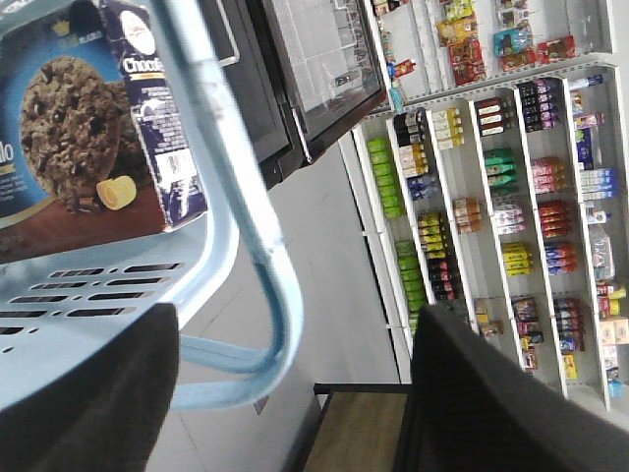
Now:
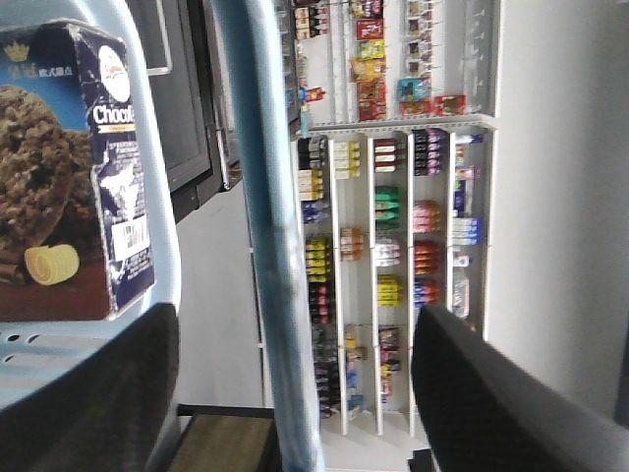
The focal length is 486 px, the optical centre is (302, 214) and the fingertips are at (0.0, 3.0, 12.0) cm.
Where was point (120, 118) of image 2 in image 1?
[148, 67]
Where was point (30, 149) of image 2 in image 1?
[86, 104]
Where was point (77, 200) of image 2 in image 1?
[125, 138]
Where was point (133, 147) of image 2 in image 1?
[164, 92]
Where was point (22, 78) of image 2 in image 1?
[68, 48]
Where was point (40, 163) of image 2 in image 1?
[95, 114]
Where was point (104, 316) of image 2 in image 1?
[162, 228]
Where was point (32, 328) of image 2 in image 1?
[119, 253]
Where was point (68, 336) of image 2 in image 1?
[151, 263]
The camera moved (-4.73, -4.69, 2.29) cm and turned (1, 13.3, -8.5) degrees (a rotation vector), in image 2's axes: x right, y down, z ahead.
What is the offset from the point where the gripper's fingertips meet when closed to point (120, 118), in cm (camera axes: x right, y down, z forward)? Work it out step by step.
Match in image 1: (148, 67)
Lens distortion: small
With the camera's turn undone = (148, 67) rotated by (-1, -13.3, 8.5) degrees = (40, 29)
Shift in y = 29 - 118 = -89 px
Pixels from centre = 29 - 214 = -185 px
Depth = (focal length * move down - pixels from centre * move ahead) / shift = (486 * (-4.69) - (-185) * 2.29) / (-89) = (-2279.34 - (-423.65)) / (-89) = -1855.69 / (-89) = 20.9 cm
Right of the camera = (x - centre x) * depth / focal length = (120 - 302) * 20.9 / 486 = -7.8 cm
Down from the camera = (y - centre y) * depth / focal length = (118 - 214) * 20.9 / 486 = -4.1 cm
Offset = (right, down, depth) - fingertips = (-7.8, -4.1, 20.9) - (0.0, 3.0, 12.0) = (-7.8, -7.1, 8.9) cm
Is that point where the fingertips would close? no
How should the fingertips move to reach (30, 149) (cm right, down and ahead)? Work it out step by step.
Match in image 1: (86, 104)
Lens distortion: small
With the camera's turn undone = (86, 104) rotated by (-1, -13.3, 8.5) degrees = (-44, 54)
Shift in y = 54 - 149 = -95 px
Pixels from centre = 54 - 214 = -160 px
Depth = (focal length * move down - pixels from centre * move ahead) / shift = (486 * (-4.69) - (-160) * 2.29) / (-95) = (-2279.34 - (-366.4)) / (-95) = -1912.94 / (-95) = 20.1 cm
Right of the camera = (x - centre x) * depth / focal length = (30 - 302) * 20.1 / 486 = -11.2 cm
Down from the camera = (y - centre y) * depth / focal length = (149 - 214) * 20.1 / 486 = -2.7 cm
Offset = (right, down, depth) - fingertips = (-11.2, -2.7, 20.1) - (0.0, 3.0, 12.0) = (-11.2, -5.7, 8.1) cm
Is that point where the fingertips would close? no
